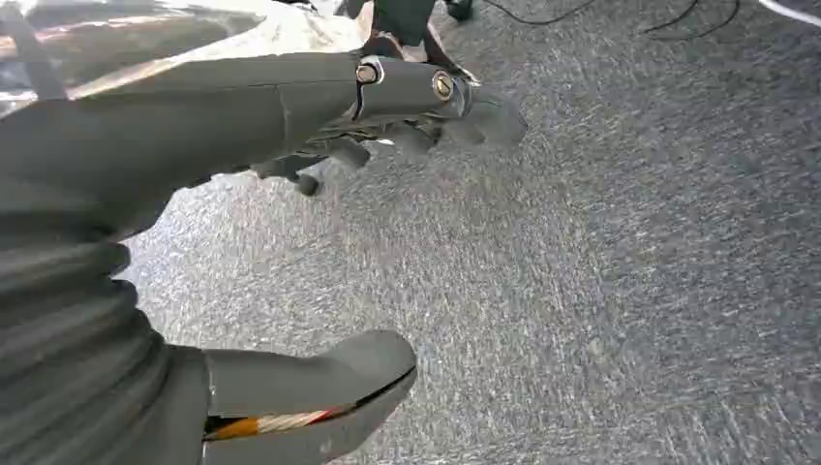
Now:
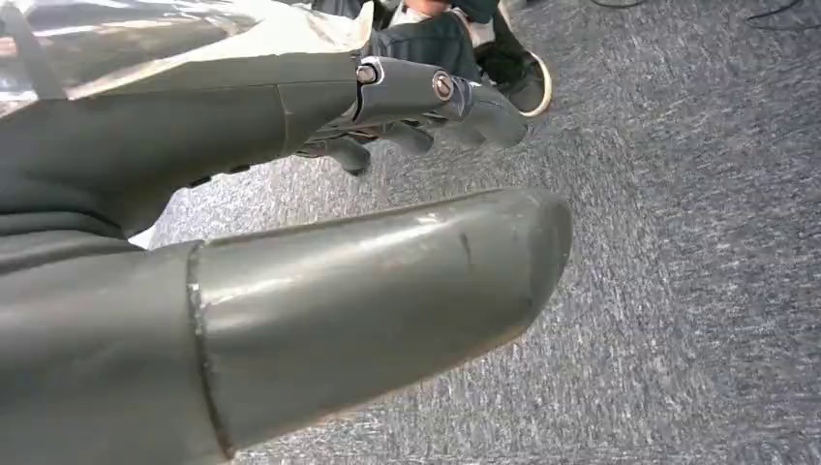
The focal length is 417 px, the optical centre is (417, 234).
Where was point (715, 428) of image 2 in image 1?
[646, 398]
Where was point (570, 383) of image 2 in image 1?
[520, 373]
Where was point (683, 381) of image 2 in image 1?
[616, 359]
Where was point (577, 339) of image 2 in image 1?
[523, 332]
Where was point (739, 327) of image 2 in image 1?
[659, 306]
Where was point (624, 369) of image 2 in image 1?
[566, 355]
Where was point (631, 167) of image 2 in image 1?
[560, 168]
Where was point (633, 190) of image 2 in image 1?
[563, 189]
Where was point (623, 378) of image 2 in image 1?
[565, 363]
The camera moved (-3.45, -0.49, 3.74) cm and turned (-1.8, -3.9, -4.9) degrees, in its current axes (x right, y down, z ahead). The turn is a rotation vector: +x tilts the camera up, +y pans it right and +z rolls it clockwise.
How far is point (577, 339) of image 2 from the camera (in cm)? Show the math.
In image 1: (523, 332)
Lens distortion: small
Corrected for the turn = (523, 332) rotated by (1.8, 3.9, 4.9) degrees = (544, 330)
Disparity in x = 544 - 577 = -33 px
Pixels from centre = 544 - 417 = 127 px
Depth = (focal length * move right - pixels from centre * move ahead) / disparity = (417 * (-3.45) - 127 * 3.74) / (-33) = (-1438.65 - 474.98) / (-33) = -1913.63 / (-33) = 58.0 cm
